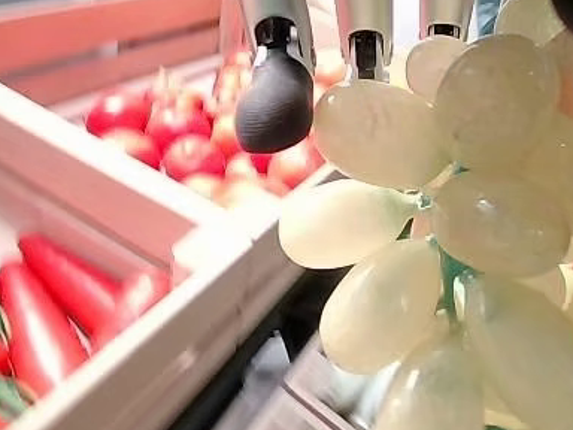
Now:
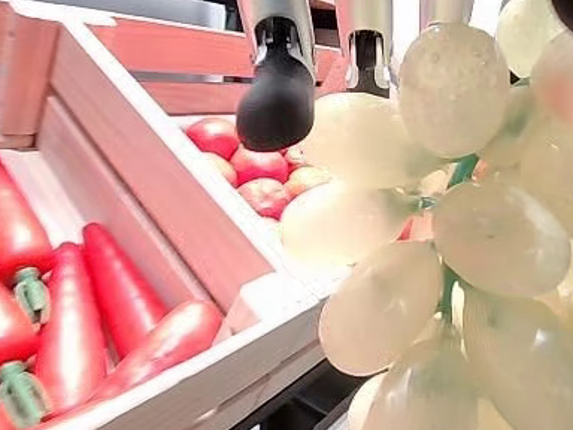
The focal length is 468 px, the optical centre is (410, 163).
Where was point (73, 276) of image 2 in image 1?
[24, 287]
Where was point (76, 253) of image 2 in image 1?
[20, 266]
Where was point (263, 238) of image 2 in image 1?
[182, 200]
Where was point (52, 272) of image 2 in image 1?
[1, 290]
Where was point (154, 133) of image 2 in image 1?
[37, 131]
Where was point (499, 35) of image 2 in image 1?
out of view
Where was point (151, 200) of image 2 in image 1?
[66, 196]
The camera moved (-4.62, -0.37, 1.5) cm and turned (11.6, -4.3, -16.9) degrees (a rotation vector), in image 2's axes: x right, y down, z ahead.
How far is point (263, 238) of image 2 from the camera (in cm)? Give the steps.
Match in image 1: (182, 200)
Lens distortion: small
Corrected for the turn = (182, 200) rotated by (-11.6, 4.3, 16.9) degrees = (205, 231)
Parallax in x = 205 - 263 = -58 px
Pixels from centre = 205 - 410 = -205 px
Depth = (focal length × move right - pixels from centre × move ahead) / parallax = (468 × (-4.62) - (-205) × 1.5) / (-58) = (-2162.16 - (-307.5)) / (-58) = -1854.66 / (-58) = 32.0 cm
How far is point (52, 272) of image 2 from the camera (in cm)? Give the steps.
Match in image 1: (1, 290)
Lens distortion: small
Corrected for the turn = (1, 290) rotated by (-11.6, 4.3, 16.9) degrees = (9, 263)
Parallax in x = 9 - 52 = -43 px
Pixels from centre = 9 - 410 = -401 px
Depth = (focal length × move right - pixels from centre × move ahead) / parallax = (468 × (-4.62) - (-401) × 1.5) / (-43) = (-2162.16 - (-601.5)) / (-43) = -1560.66 / (-43) = 36.3 cm
